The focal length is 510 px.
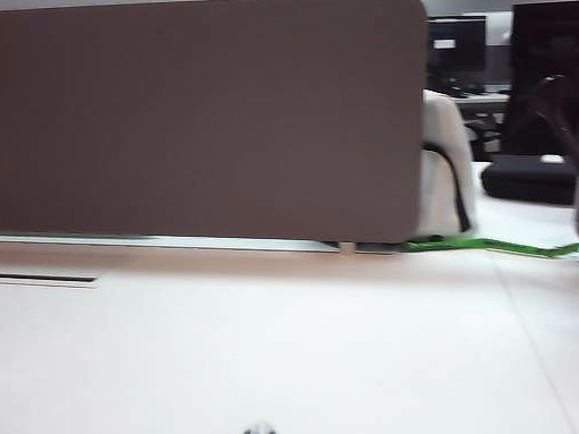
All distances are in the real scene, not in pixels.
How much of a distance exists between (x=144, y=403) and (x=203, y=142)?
0.391 meters

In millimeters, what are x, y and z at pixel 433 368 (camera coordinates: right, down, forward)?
(129, 136, 454)

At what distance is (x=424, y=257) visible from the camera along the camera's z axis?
28.17 inches

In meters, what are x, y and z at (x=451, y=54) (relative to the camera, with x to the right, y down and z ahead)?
(1.240, -1.238, 3.950)

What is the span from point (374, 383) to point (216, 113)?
1.392ft

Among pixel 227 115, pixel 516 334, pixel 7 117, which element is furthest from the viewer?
pixel 7 117

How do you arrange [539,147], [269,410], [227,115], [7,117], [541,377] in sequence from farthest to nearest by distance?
[539,147] → [7,117] → [227,115] → [541,377] → [269,410]

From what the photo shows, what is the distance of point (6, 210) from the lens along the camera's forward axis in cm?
81.6

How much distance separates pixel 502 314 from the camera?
21.57 inches

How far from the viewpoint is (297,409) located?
40.8 centimetres

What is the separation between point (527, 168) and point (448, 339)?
65.4 cm

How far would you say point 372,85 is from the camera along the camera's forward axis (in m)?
0.655

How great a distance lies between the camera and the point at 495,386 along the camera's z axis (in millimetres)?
425

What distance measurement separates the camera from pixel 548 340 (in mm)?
492

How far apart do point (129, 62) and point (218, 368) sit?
1.449 ft

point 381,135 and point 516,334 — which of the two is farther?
point 381,135

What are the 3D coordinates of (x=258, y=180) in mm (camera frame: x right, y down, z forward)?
(-43, -51, 723)

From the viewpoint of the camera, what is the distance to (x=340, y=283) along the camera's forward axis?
2.102 ft

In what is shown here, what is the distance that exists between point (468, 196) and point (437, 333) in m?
0.316

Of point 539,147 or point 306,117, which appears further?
point 539,147

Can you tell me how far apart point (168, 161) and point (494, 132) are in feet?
10.492

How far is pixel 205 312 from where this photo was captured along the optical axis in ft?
1.903

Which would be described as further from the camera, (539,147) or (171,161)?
(539,147)
